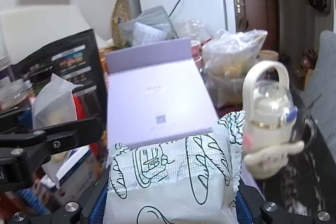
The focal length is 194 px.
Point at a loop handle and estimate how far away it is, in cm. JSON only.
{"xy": [247, 91], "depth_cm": 24.5}
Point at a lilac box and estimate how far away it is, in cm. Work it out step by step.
Location: (156, 96)
Opposite edges: (108, 102), (204, 83)
Span in the image = sqrt((204 - 108)^2 + (102 - 83)^2) = 98 px
True span: about 22.1 cm
Depth = focal length * true span / span in the image = 194 * 22.1 / 98 = 43.7 cm
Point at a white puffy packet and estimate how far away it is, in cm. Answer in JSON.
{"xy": [172, 194], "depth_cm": 7.1}
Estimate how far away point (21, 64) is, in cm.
35.4
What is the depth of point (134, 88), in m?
0.436
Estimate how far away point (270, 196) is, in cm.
27.7
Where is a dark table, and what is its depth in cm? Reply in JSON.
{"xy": [298, 200], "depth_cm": 25.3}
